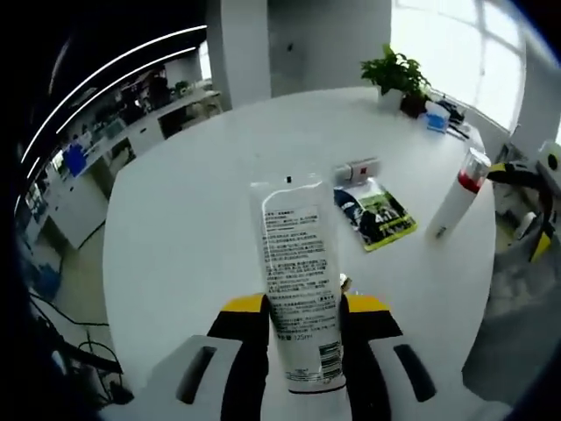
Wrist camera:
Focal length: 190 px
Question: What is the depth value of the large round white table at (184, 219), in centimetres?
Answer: 31.1

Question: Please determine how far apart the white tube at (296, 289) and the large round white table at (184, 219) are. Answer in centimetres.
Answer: 31.0

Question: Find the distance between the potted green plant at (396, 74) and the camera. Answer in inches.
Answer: 24.4

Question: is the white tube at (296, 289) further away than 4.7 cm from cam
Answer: yes

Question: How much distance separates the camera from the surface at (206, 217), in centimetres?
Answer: 31.2

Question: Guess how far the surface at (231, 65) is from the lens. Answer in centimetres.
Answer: 170.5

